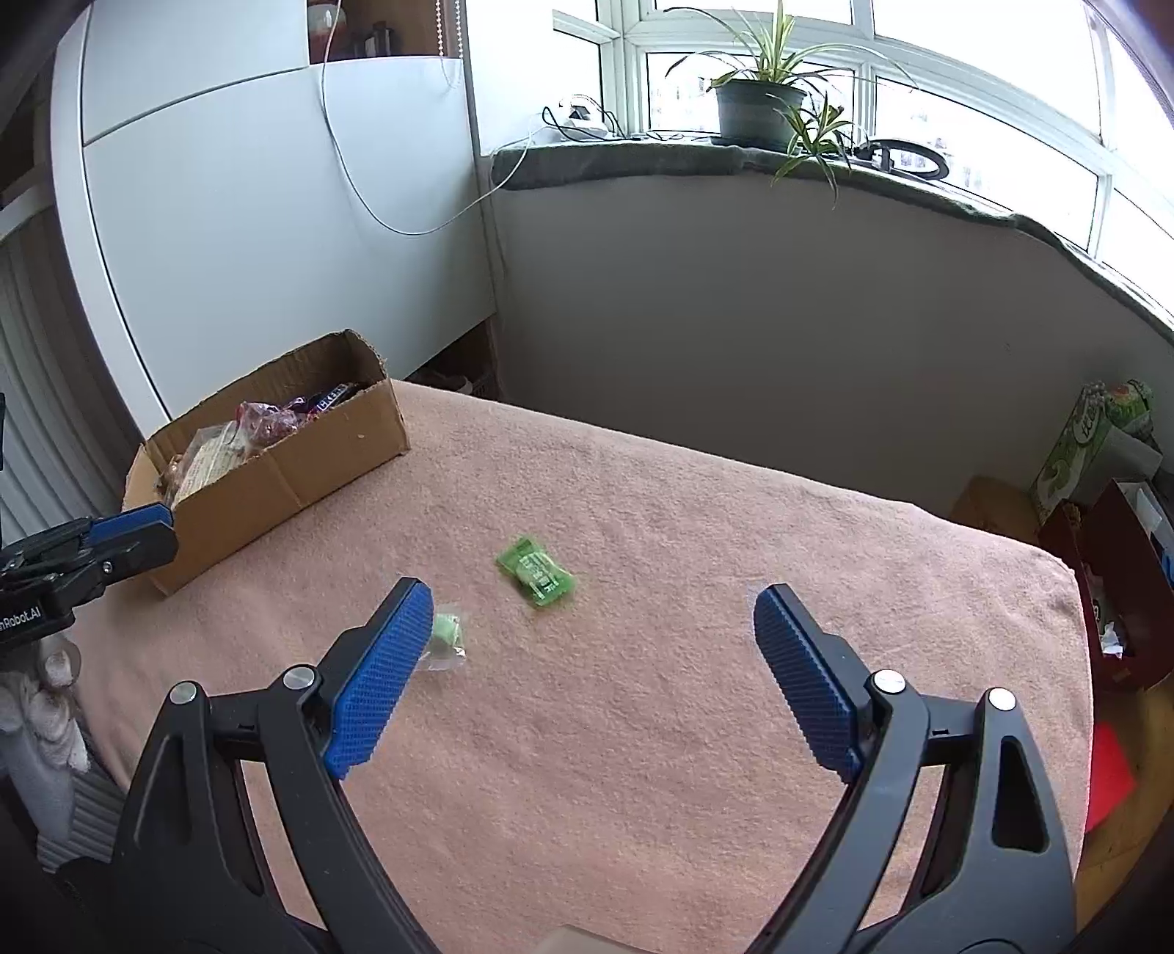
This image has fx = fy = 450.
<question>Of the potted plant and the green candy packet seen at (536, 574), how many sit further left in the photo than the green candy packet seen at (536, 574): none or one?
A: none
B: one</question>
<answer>A</answer>
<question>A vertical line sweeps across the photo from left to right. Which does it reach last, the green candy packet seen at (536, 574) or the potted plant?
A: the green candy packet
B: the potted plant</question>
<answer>B</answer>
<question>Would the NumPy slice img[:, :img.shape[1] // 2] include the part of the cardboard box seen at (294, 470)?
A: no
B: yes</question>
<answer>B</answer>
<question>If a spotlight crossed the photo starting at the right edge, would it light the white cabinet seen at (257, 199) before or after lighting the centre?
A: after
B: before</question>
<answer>A</answer>
